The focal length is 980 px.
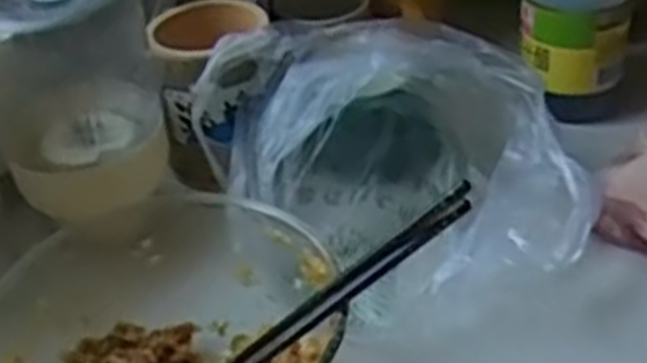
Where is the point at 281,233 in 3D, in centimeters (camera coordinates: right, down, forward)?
(-2.6, 3.2, 59.4)

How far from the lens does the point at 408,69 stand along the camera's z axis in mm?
690

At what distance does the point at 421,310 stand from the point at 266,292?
0.326 feet

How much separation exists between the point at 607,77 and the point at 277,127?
0.952 ft

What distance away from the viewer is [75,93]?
67.5cm

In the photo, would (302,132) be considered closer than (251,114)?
Yes

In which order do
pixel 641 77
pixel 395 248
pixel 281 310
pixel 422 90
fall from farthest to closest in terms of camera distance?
pixel 641 77, pixel 422 90, pixel 281 310, pixel 395 248

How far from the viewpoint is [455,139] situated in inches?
28.39

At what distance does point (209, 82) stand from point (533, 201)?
244 millimetres

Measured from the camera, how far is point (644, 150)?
2.284 ft

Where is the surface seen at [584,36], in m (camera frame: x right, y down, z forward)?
(0.205, -0.114, 0.769)

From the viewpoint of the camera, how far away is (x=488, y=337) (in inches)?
24.69

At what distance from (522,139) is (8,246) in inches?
14.50

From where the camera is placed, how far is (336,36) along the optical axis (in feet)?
2.353

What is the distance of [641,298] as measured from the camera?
650 mm

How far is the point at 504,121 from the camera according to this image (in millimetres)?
711

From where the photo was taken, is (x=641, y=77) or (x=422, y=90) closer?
(x=422, y=90)

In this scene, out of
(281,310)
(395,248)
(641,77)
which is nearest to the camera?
(395,248)

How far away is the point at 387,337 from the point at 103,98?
0.865ft

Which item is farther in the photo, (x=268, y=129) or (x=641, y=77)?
(x=641, y=77)

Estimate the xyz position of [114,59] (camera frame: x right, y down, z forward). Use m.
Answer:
(-0.141, -0.083, 0.670)

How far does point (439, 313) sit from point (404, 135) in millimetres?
150

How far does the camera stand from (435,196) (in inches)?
28.34
